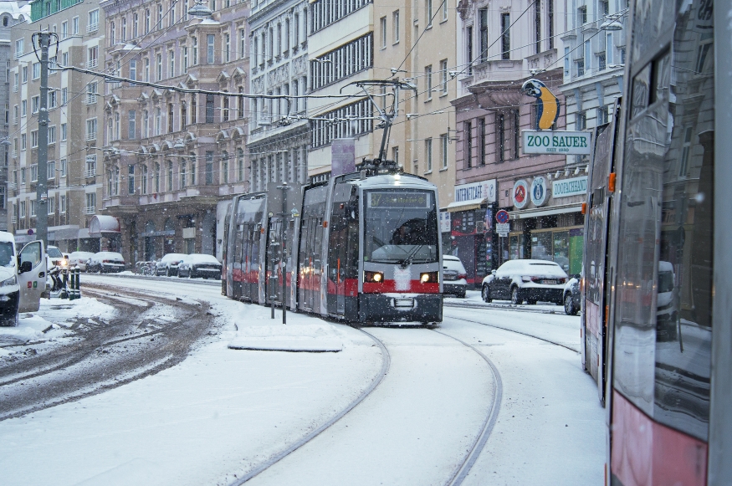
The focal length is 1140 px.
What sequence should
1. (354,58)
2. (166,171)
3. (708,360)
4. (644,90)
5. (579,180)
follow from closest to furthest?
(708,360) < (644,90) < (579,180) < (354,58) < (166,171)

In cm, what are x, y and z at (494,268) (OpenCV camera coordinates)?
(473, 92, 4184)

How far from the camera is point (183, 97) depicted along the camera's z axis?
7138cm

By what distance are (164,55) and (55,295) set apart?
136 feet

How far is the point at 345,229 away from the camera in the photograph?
22.1 m

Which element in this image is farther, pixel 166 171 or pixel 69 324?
pixel 166 171

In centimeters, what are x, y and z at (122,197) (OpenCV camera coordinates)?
(-1665, -309, 7788)

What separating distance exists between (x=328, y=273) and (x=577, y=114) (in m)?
15.1

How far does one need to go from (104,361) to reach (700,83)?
1249 cm

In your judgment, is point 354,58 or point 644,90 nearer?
point 644,90

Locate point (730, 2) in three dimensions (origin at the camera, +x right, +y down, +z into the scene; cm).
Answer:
(101, -67, 315)

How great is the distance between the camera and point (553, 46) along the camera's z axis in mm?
36938

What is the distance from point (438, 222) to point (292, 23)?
42.8m

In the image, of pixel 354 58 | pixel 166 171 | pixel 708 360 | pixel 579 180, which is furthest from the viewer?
pixel 166 171

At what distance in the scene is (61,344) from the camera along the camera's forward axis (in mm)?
17938

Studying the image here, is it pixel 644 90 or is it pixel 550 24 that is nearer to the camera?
pixel 644 90

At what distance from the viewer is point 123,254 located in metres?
79.9

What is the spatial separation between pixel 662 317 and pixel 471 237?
40.1 meters

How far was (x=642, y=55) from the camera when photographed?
414cm

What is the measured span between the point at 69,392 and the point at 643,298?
27.4 feet

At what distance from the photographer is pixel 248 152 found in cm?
6662

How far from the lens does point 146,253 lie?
78.1 m

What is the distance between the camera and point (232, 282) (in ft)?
113
